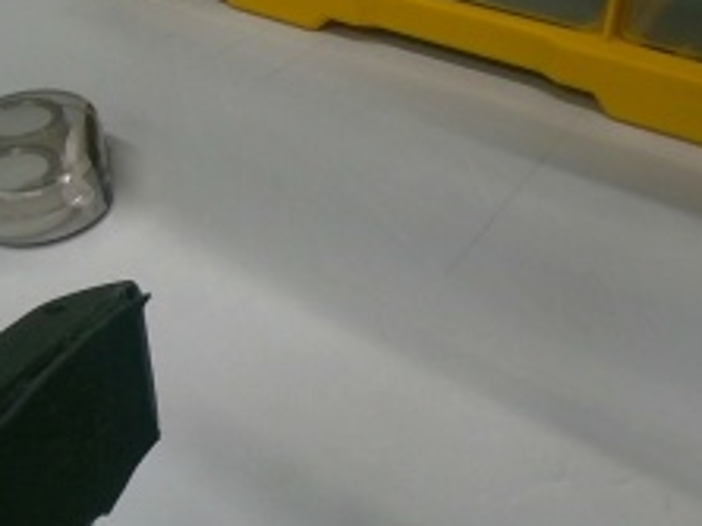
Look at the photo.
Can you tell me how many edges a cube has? Twelve edges
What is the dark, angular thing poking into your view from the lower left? Your gripper's finger
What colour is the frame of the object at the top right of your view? Yellow
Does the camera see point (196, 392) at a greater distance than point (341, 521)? yes
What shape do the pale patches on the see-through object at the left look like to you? Oval
